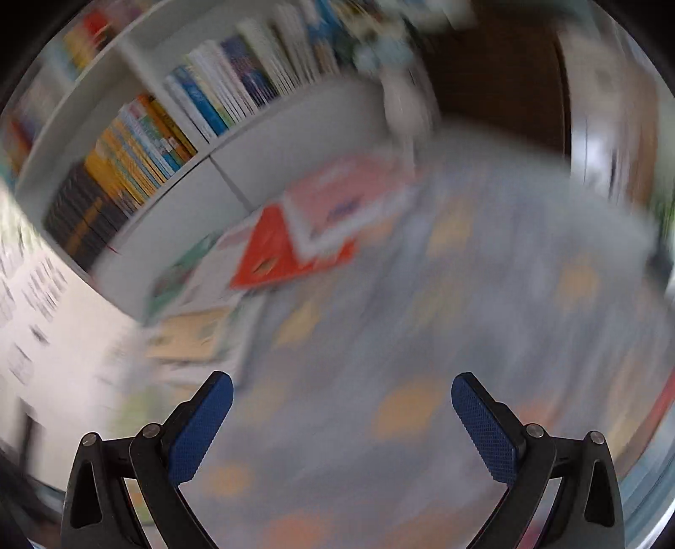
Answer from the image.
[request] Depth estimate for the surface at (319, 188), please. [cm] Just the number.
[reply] 43.2
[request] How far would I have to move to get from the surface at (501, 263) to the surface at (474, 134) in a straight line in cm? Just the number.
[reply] 33.0
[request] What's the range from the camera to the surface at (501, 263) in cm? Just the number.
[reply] 21.3
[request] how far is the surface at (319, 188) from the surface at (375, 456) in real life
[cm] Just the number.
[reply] 41.2
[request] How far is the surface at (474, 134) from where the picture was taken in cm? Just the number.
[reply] 36.9
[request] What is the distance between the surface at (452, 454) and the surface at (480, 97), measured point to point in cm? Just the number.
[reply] 56.2
